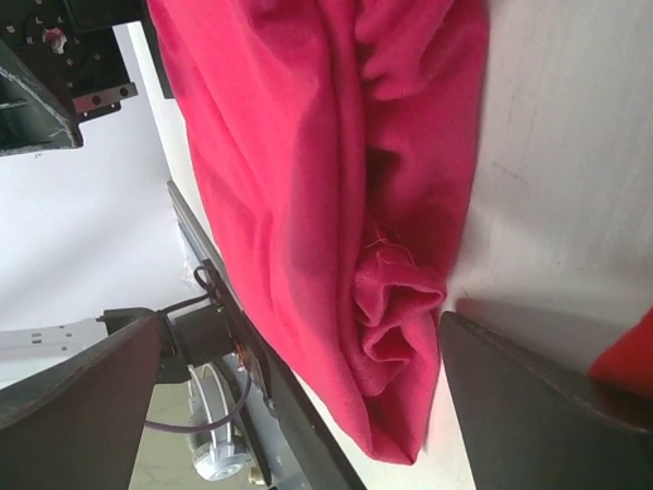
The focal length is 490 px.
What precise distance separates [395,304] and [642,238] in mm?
68

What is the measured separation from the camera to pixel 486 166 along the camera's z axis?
117 millimetres

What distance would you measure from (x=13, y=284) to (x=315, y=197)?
0.793m

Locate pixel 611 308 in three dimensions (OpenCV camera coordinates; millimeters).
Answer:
(57, 13, 100)

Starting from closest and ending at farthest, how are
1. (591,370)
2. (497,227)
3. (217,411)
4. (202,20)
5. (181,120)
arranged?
(591,370)
(497,227)
(202,20)
(181,120)
(217,411)

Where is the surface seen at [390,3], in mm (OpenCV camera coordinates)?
(12, -44, 92)

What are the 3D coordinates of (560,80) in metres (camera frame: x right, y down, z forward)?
(0.042, -0.030, 0.092)

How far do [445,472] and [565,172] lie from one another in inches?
5.93

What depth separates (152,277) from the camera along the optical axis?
0.874 metres

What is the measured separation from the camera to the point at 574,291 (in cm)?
10.7

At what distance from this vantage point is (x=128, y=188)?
0.768 m

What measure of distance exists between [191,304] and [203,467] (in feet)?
1.607

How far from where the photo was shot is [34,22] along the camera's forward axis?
0.280m

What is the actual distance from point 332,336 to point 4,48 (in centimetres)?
21.3

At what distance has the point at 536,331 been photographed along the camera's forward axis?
122 mm

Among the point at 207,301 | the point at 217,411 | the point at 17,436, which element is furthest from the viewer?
the point at 217,411

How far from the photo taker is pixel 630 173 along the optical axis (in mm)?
86

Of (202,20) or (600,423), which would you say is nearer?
(600,423)

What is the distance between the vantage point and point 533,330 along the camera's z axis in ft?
0.402

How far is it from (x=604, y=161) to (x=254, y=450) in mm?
881

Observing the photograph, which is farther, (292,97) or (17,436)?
(292,97)

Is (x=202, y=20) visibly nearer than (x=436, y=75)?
No

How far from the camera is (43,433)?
0.258 feet
